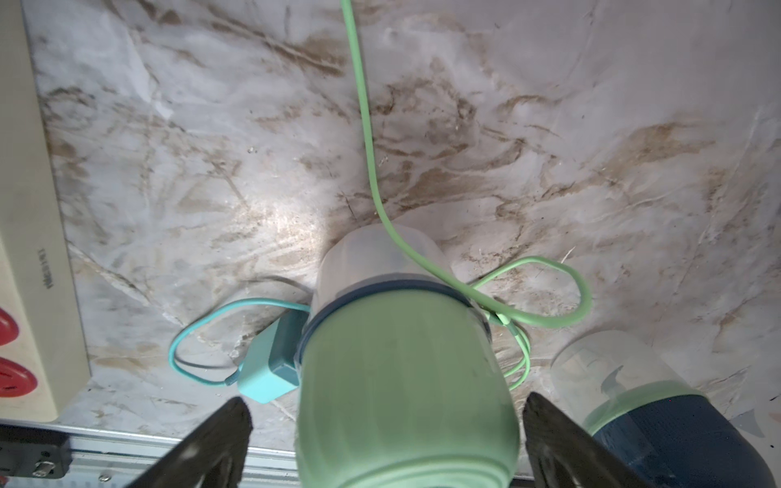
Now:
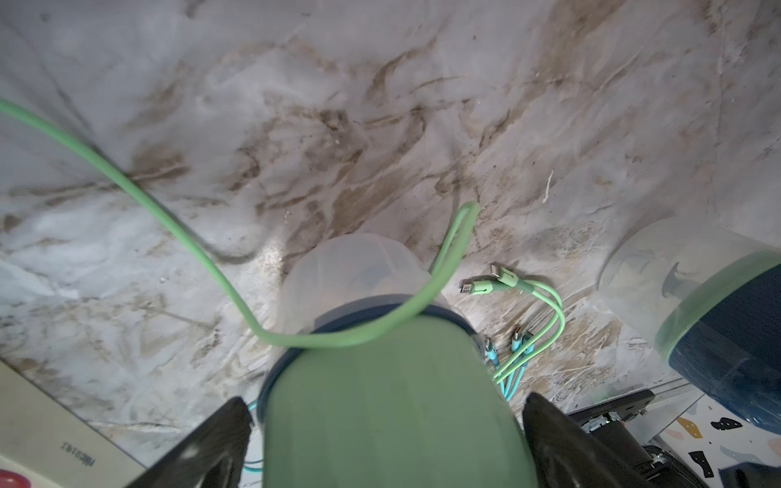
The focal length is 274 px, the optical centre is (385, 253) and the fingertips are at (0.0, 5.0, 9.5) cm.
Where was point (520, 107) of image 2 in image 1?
[581, 185]
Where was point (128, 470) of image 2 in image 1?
[69, 318]
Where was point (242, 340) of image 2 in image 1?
[272, 246]
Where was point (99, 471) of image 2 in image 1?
[50, 300]
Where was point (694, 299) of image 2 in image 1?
[627, 396]
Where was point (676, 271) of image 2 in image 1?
[618, 372]
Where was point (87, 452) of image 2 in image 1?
[52, 272]
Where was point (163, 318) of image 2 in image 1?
[223, 184]
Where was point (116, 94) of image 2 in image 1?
out of view
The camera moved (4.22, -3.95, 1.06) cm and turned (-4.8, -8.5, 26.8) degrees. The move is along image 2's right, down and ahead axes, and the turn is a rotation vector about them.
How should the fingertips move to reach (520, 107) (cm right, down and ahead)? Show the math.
In image 1: (581, 185)
Lens distortion: small
Without the rotation = (581, 185) rotated by (4.8, 8.5, -26.8) degrees = (590, 45)
Disparity in x = 590 - 520 = 70 px
Pixels from centre = 590 - 385 = 205 px
Depth = (focal length · move right - pixels from centre · move ahead) / disparity = (274 · 4.22 - 205 · 1.06) / 70 = (1156.28 - 217.3) / 70 = 938.98 / 70 = 13.4 cm
Right of the camera ≈ 6.7 cm
Down from the camera ≈ -6.7 cm
Offset = (right, down, depth) - fingertips = (6.7, -6.7, 13.4) - (0.0, 5.0, 9.5) = (6.7, -11.7, 3.9) cm
Is that point where the fingertips would close? no
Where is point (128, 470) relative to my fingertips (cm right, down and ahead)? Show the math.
In image 1: (69, 318)
Lens distortion: small, but non-square pixels can throw off triangulation
Estimated depth ≈ 18.6 cm
Right of the camera ≈ -17.5 cm
Down from the camera ≈ 13.8 cm
Offset = (right, down, depth) - fingertips = (-17.5, 13.8, 18.6) - (0.0, 5.0, 9.5) = (-17.5, 8.8, 9.1) cm
Is that point where the fingertips would close? no
